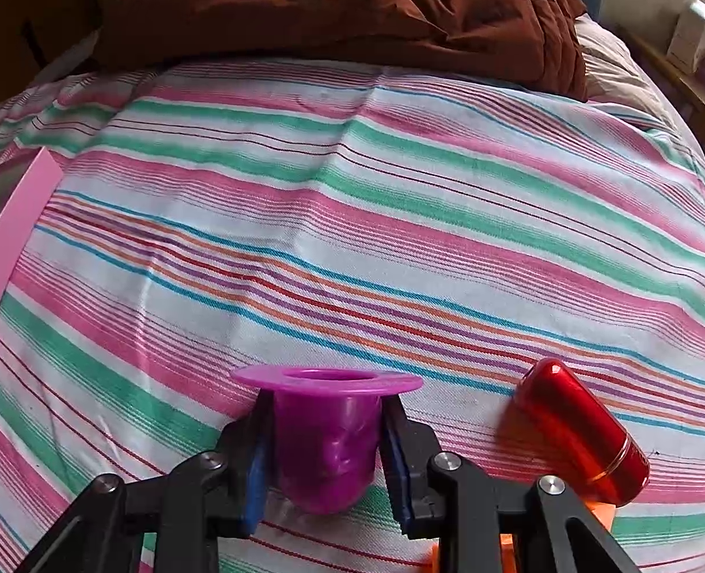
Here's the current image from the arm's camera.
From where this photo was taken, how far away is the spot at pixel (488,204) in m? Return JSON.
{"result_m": 0.173}
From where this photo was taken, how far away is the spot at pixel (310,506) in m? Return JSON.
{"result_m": 0.091}
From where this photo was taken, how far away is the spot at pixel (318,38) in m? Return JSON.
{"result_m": 0.228}
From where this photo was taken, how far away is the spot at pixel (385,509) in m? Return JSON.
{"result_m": 0.103}
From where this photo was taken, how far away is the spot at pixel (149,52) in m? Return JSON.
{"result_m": 0.244}
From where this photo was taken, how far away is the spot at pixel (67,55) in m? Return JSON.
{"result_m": 0.469}
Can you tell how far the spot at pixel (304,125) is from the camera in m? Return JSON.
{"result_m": 0.200}
